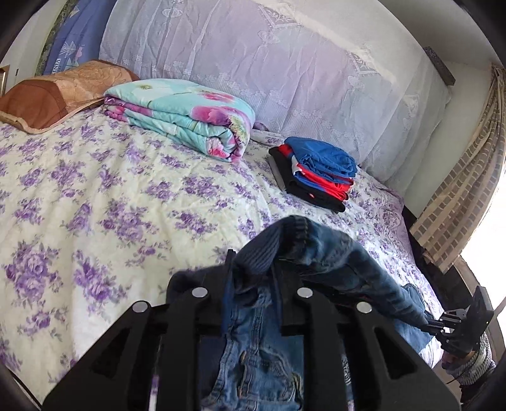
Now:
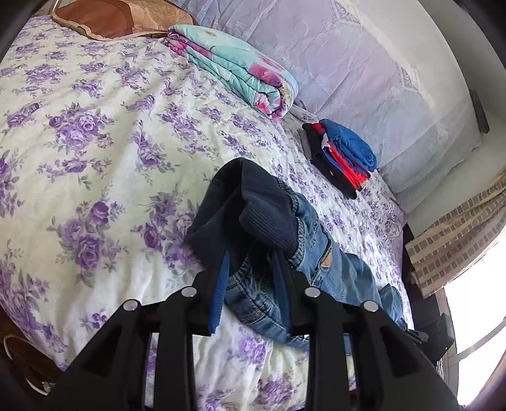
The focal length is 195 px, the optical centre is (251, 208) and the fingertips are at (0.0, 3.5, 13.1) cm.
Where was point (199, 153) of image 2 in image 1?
[149, 258]
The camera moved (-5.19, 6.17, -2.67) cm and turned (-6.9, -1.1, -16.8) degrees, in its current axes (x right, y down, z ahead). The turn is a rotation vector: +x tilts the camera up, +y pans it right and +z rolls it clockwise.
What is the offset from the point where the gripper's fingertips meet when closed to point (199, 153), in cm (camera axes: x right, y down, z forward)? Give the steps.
In image 1: (149, 258)
Lens distortion: too large to triangulate
Depth by eye: about 21.7 cm
Right of the camera: about -6.1 cm
Down from the camera: about -6.4 cm
Offset = (right, down, depth) - fingertips = (-6.1, -6.4, 21.7) - (0.0, 3.5, 13.1) = (-6.1, -9.9, 8.6) cm
Would the fingertips close on that exact spot? no
